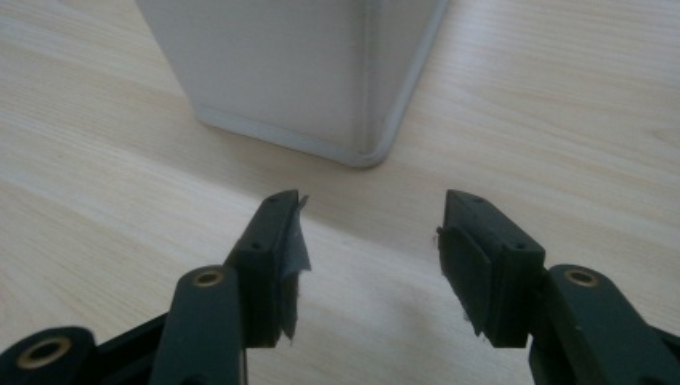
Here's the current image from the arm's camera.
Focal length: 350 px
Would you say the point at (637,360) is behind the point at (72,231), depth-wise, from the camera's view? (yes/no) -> No
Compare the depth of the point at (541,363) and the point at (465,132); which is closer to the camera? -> The point at (541,363)
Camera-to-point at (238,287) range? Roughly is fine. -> 63 mm
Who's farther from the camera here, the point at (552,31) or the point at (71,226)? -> The point at (552,31)
